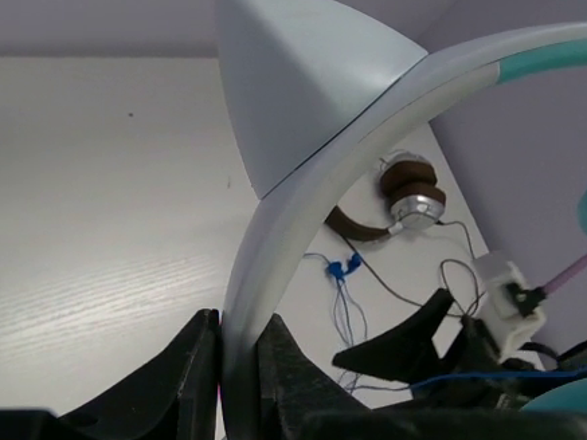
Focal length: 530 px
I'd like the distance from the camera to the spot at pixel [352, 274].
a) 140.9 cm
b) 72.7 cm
b) 72.7 cm
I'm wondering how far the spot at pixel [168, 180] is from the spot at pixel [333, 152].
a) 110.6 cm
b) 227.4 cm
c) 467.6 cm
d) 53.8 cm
d) 53.8 cm
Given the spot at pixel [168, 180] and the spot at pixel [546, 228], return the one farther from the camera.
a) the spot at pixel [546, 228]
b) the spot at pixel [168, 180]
a) the spot at pixel [546, 228]
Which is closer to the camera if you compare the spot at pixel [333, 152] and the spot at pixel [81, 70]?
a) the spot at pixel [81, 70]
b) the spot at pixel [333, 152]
b) the spot at pixel [333, 152]
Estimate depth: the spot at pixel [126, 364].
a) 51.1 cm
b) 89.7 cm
a) 51.1 cm
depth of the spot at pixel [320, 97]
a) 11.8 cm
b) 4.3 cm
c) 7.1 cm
a) 11.8 cm
